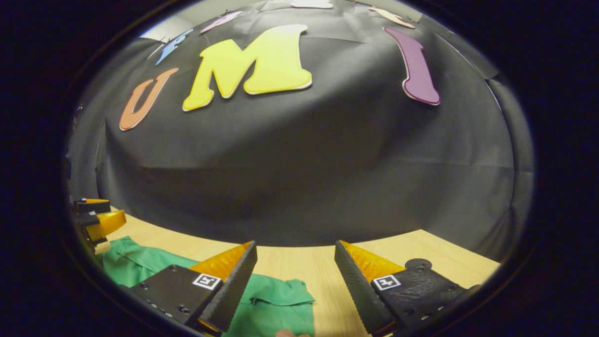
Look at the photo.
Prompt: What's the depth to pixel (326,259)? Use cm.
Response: ~25.0 cm

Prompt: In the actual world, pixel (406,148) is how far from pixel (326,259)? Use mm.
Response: ~315 mm

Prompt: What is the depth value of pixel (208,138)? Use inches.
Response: ~11.9 in

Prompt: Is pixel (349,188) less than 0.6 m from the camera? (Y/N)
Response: Y

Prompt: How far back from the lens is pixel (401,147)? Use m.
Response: ~0.293 m

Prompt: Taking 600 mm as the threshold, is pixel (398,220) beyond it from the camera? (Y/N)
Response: N

